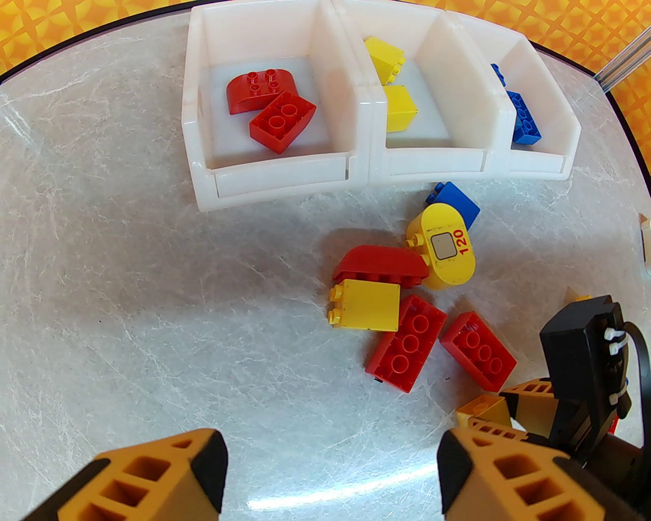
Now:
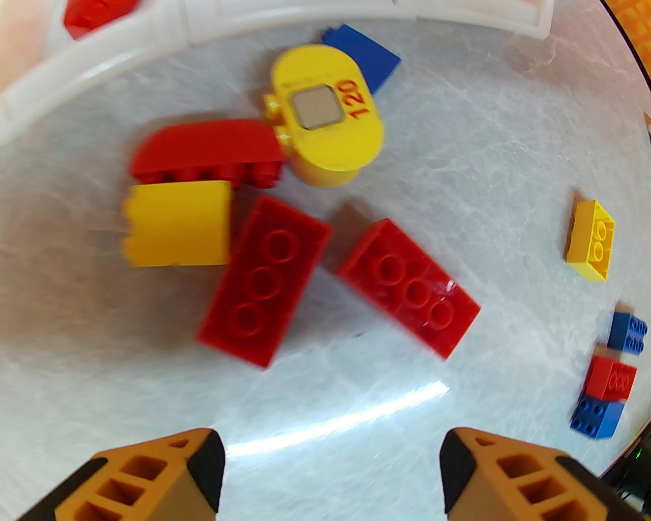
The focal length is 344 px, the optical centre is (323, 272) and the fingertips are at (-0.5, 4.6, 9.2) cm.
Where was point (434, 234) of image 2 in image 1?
[491, 320]
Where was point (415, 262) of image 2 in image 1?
[485, 336]
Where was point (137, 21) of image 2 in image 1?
[336, 163]
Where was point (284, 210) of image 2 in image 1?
[423, 304]
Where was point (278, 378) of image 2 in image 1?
[401, 403]
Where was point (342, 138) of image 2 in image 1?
[455, 266]
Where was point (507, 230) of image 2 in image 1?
[531, 317]
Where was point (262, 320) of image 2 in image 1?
[408, 365]
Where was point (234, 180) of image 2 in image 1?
[397, 283]
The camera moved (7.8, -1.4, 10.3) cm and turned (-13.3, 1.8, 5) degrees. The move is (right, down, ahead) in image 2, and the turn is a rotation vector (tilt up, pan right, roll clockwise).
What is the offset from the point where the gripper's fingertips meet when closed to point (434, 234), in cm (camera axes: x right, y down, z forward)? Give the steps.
Same point in image 1: (491, 320)
Lens distortion: too large to triangulate
Estimated depth ≈ 16.9 cm
Right of the camera ≈ 5.7 cm
Down from the camera ≈ -2.0 cm
From the fingertips = (right, down, depth) − fingertips = (5.7, -2.0, 16.9) − (-0.5, 4.6, 9.2) = (6.2, -6.6, 7.7) cm
Is that point where the fingertips would close? no
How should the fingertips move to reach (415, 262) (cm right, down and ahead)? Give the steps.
Same point in image 1: (485, 336)
Lens distortion: too large to triangulate
Estimated depth ≈ 14.4 cm
Right of the camera = (x − centre x) × depth / focal length = (415 − 323) × 14.4 / 344 = 3.9 cm
Down from the camera = (y − centre y) × depth / focal length = (262 − 272) × 14.4 / 344 = -0.4 cm
From the fingertips = (right, down, depth) − fingertips = (3.9, -0.4, 14.4) − (-0.5, 4.6, 9.2) = (4.4, -5.0, 5.2) cm
Is that point where the fingertips would close? no
